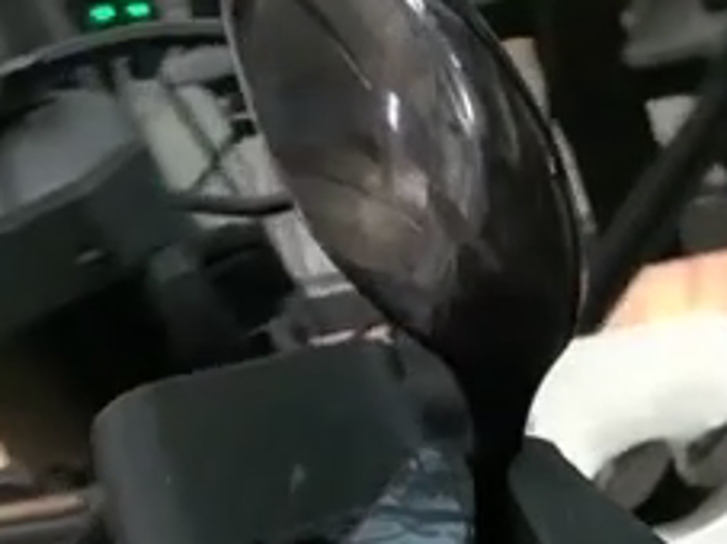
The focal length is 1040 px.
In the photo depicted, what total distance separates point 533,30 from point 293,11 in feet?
2.50

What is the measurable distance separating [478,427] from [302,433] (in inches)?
2.38

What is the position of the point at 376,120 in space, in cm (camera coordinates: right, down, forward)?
(0.1, -1.4, 9.9)

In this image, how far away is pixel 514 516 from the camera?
0.09 m

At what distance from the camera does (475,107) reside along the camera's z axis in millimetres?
94

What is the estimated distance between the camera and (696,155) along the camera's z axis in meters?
0.43

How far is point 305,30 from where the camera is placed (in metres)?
0.10

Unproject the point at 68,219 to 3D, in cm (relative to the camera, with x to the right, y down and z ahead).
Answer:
(-5.2, -0.9, 18.7)

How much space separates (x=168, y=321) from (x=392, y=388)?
6.1 centimetres

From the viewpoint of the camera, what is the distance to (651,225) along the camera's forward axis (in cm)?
46.0

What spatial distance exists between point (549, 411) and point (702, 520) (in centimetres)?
9.1

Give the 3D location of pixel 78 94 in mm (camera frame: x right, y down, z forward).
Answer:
(-59, -37, 219)

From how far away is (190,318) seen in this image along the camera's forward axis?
20.9 cm

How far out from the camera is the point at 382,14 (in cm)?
9.7

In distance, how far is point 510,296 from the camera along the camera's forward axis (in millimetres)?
96

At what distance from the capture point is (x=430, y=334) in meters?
0.10
